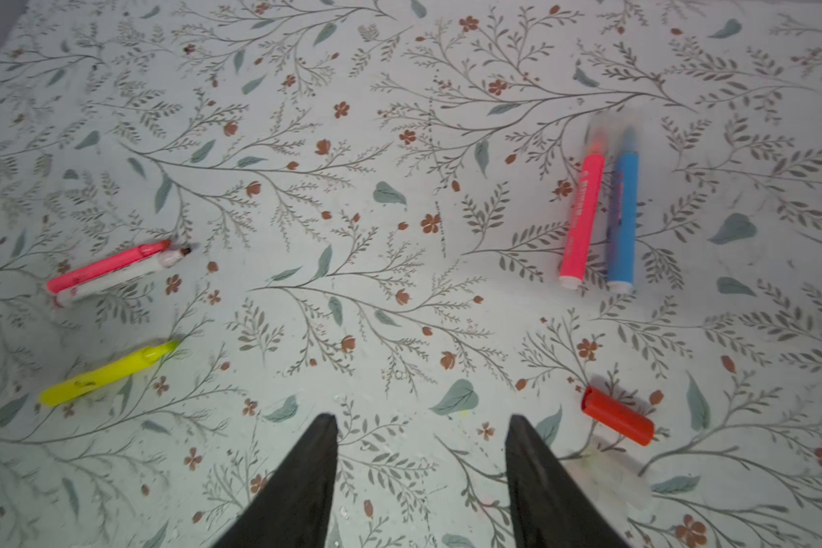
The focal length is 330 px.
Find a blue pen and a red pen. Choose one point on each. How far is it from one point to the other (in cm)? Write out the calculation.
Blue pen: at (621, 231), depth: about 23.2 cm
Red pen: at (133, 255), depth: about 29.2 cm
Gap across the image: about 40.0 cm
Depth gap = 29.2 - 23.2 = 6.0 cm
Straight-line distance = sqrt(gap across the image^2 + depth gap^2) = sqrt(40.0^2 + 6.0^2) = 40.4 cm
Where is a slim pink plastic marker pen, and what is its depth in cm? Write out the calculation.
Pixel: (592, 170)
Opposite edges: (569, 288), (594, 152)
Apparent span = sqrt((594 - 569)^2 + (288 - 152)^2) = 138 px
Physical span: about 10.0 cm
Distance = focal length * physical span / apparent span = 330 * 10.0 / 138 = 23.9 cm
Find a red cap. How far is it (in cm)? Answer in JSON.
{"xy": [598, 404], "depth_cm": 20.4}
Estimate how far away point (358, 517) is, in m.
0.221
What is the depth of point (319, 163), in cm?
30.3
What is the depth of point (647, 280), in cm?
23.3
